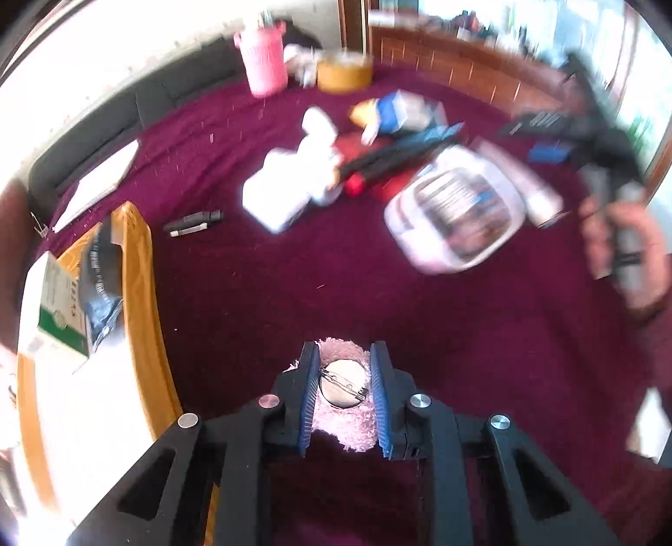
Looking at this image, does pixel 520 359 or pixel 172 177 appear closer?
pixel 520 359

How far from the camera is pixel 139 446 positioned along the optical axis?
12.3 centimetres

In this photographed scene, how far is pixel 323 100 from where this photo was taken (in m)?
0.391

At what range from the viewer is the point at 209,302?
192mm

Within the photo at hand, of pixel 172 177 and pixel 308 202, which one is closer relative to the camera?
pixel 308 202

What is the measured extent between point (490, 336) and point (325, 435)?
0.128m

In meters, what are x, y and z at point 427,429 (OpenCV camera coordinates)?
(0.026, 0.045, 0.064)

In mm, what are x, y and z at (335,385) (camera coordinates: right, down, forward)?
(0, 50, 111)

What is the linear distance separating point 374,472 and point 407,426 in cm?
8.7

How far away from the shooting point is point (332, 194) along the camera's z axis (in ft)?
0.744

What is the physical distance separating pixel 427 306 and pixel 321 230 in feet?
0.347

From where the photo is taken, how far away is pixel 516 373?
0.470 ft

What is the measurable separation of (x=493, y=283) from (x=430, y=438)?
0.162 metres

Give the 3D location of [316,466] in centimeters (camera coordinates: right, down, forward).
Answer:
(-1.2, 11.3, 12.6)

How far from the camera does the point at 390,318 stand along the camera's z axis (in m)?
0.175

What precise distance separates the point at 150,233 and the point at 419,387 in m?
0.287

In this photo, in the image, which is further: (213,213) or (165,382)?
(213,213)

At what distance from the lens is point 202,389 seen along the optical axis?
0.155 meters

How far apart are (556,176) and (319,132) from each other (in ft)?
1.077

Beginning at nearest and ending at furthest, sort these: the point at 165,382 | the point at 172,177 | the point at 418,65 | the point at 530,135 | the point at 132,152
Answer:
the point at 165,382 → the point at 530,135 → the point at 172,177 → the point at 132,152 → the point at 418,65

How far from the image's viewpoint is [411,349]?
0.531ft

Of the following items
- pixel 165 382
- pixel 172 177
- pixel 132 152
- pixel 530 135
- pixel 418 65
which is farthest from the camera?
pixel 418 65

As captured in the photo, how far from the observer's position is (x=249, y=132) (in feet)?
1.124
